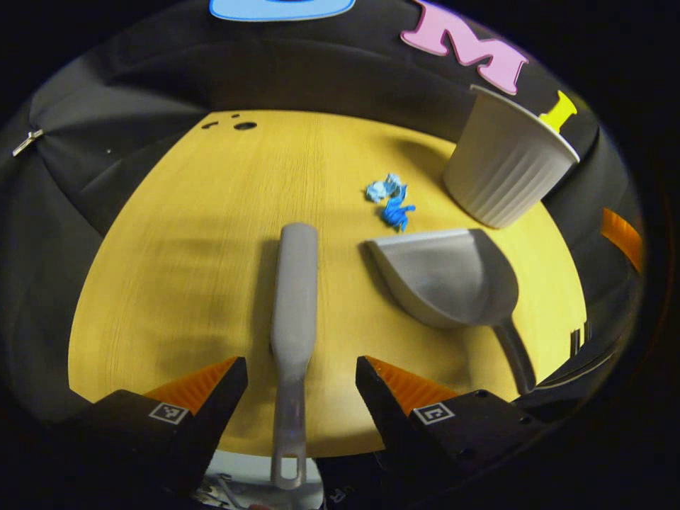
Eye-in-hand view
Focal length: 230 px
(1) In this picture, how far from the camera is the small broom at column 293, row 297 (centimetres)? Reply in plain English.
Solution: The camera is 16.6 cm from the small broom at column 293, row 297.
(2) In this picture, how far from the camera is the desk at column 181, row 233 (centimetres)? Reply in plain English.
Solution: The camera is 23.1 cm from the desk at column 181, row 233.
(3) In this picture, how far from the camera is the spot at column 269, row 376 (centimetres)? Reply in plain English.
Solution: The camera is 17.1 cm from the spot at column 269, row 376.
